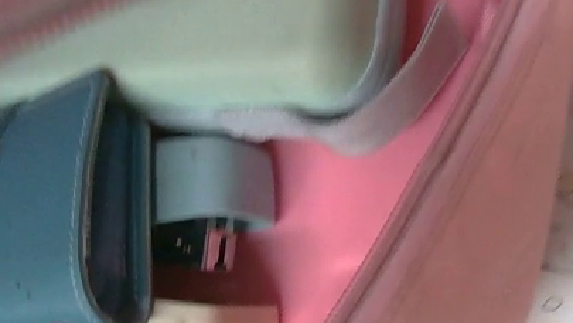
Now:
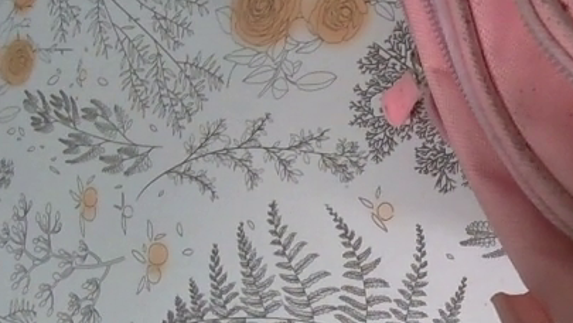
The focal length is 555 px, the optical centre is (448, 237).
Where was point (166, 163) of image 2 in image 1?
out of view
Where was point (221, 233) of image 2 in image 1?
out of view
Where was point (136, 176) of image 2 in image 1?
out of view
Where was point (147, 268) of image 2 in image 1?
out of view
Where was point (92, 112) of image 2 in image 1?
out of view
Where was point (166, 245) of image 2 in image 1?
out of view
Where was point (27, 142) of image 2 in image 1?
out of view
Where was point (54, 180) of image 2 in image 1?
out of view
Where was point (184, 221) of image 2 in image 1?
out of view
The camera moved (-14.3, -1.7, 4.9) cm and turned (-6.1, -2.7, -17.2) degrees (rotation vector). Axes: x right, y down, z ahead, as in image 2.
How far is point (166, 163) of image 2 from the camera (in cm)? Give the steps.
Match in image 1: out of view, so can't triangulate
Depth by eye ≈ 27.1 cm
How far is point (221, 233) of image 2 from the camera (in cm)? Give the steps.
Match in image 1: out of view, so can't triangulate
Depth by eye ≈ 25.6 cm
